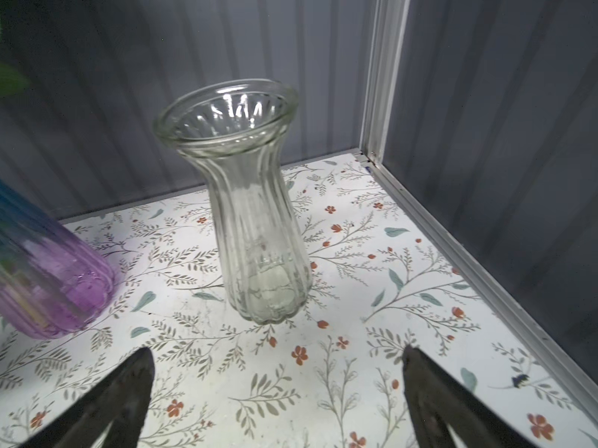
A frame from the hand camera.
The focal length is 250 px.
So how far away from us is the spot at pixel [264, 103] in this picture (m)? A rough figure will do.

I'd say 0.19 m.

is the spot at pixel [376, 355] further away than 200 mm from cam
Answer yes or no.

yes

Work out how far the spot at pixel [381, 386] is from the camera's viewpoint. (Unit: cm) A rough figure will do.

The camera is 24 cm from the spot at pixel [381, 386].

